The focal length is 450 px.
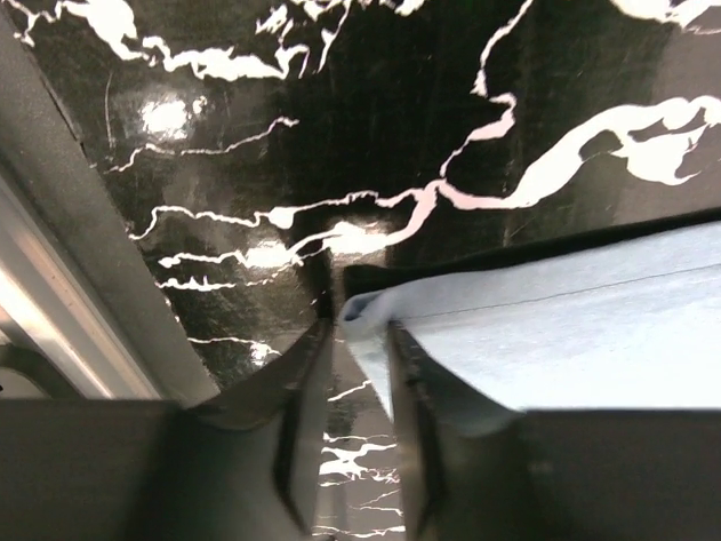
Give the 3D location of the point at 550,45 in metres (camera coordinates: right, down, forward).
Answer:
(0.040, -0.048, 0.094)

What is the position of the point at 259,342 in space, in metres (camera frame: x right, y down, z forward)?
(-0.035, 0.025, 0.155)

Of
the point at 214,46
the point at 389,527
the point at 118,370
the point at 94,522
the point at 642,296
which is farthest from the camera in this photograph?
the point at 389,527

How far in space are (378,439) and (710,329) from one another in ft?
0.441

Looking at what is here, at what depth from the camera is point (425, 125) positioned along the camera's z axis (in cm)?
10.5

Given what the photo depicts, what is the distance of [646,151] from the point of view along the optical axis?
110mm

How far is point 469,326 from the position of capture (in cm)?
14.7

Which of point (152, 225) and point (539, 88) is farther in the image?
point (152, 225)

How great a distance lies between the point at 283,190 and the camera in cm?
11.6

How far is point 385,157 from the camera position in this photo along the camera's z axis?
110 millimetres

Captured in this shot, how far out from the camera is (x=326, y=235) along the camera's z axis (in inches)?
4.93

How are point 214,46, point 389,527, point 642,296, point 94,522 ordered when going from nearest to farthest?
point 94,522, point 214,46, point 642,296, point 389,527

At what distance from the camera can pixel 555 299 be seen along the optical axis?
0.140 meters

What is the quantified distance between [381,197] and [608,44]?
60 mm

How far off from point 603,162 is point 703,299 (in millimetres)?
67

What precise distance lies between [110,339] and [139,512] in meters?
0.154

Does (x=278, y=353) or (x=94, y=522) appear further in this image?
(x=278, y=353)

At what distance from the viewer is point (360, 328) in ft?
0.473

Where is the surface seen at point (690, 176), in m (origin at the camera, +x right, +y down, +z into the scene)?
(0.086, -0.024, 0.115)

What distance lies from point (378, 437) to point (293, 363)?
0.366 feet

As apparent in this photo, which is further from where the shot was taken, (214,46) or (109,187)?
(109,187)

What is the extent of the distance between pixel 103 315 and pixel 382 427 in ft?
0.387

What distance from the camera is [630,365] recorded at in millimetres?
163
